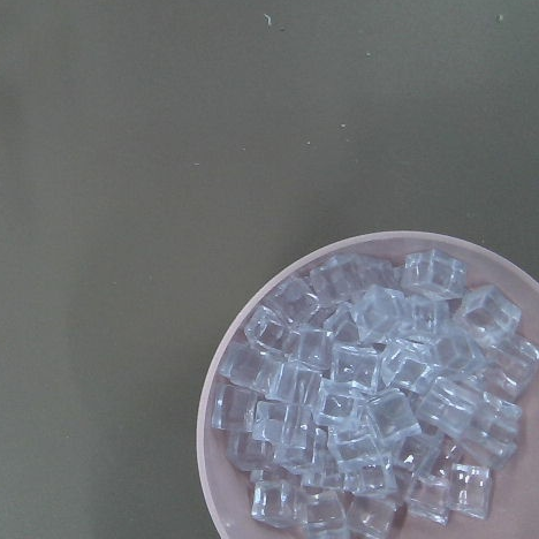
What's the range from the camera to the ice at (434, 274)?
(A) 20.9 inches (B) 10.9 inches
(B) 10.9 inches
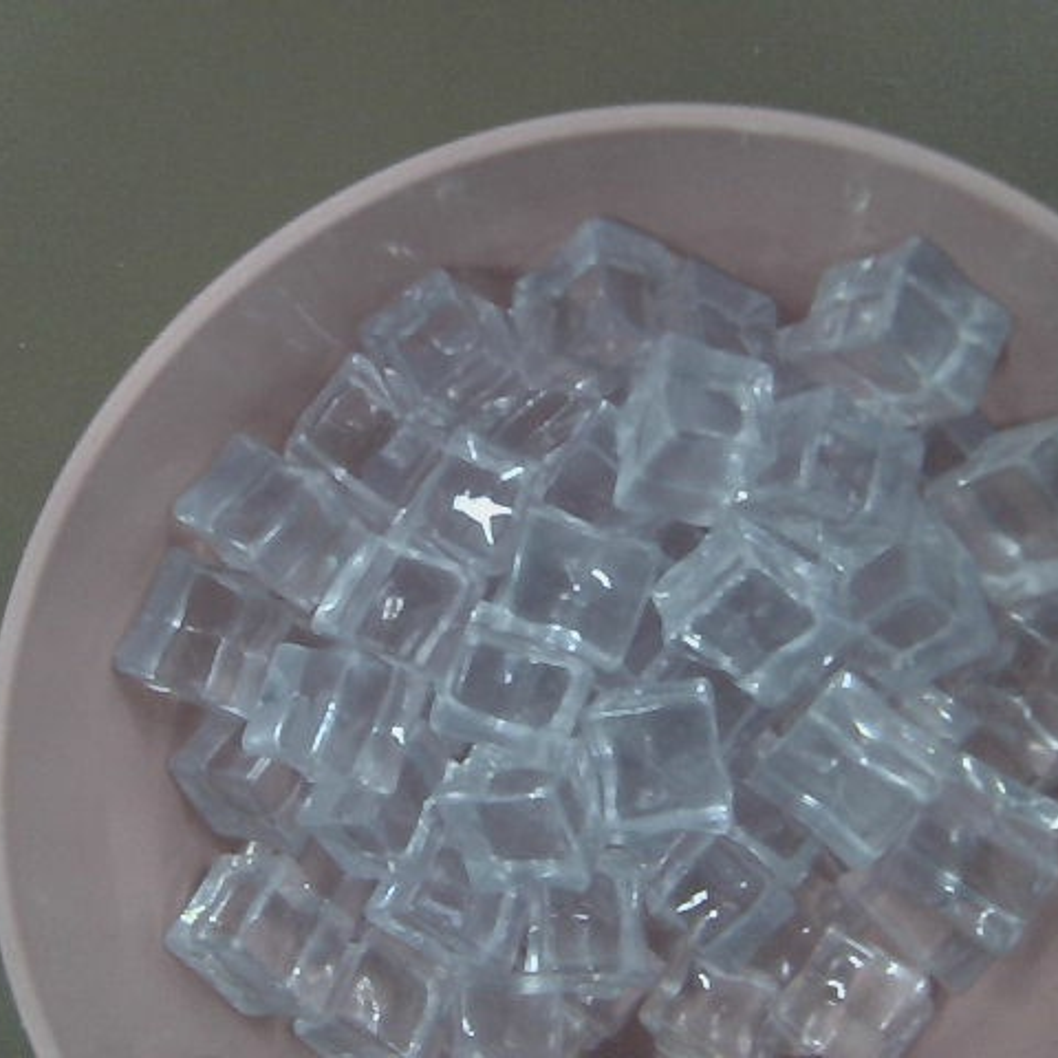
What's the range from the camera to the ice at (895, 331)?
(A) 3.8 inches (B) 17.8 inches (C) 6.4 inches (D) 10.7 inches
(C) 6.4 inches
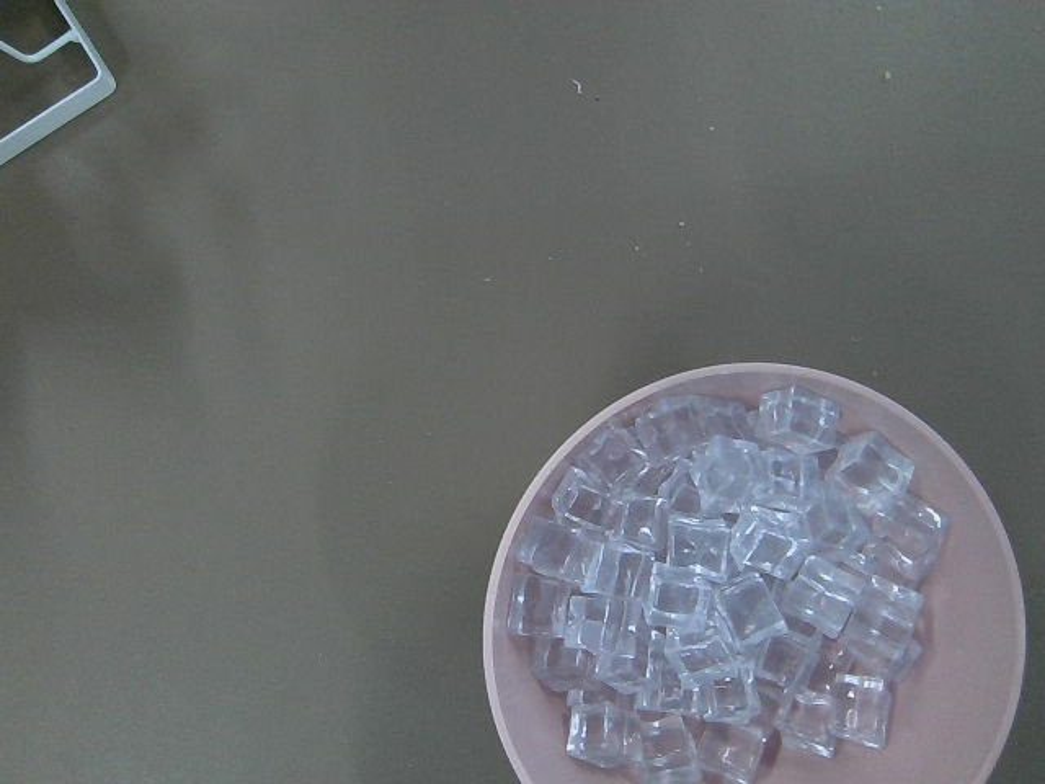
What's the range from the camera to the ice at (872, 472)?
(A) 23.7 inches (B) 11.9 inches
(B) 11.9 inches
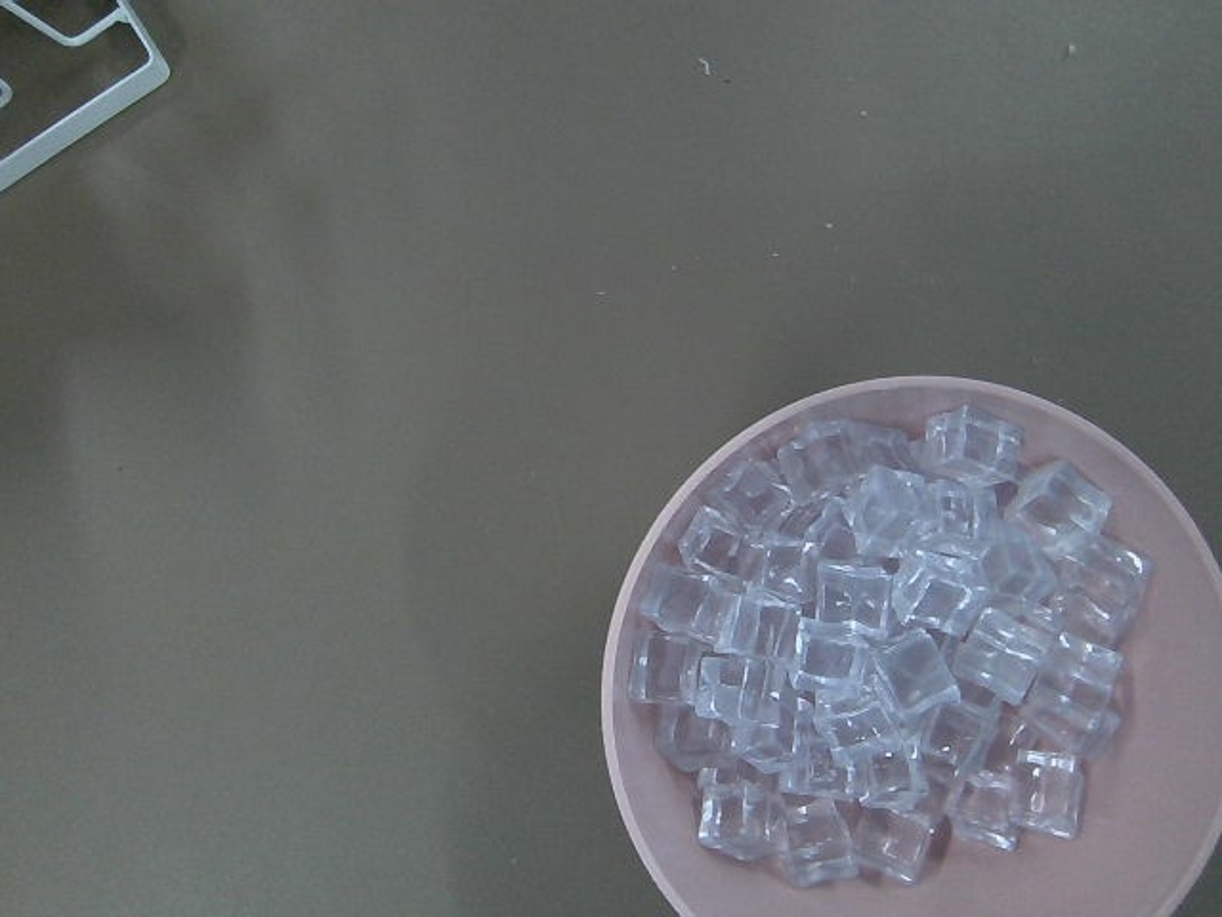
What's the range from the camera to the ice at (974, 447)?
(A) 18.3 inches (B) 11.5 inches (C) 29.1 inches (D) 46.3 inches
(B) 11.5 inches
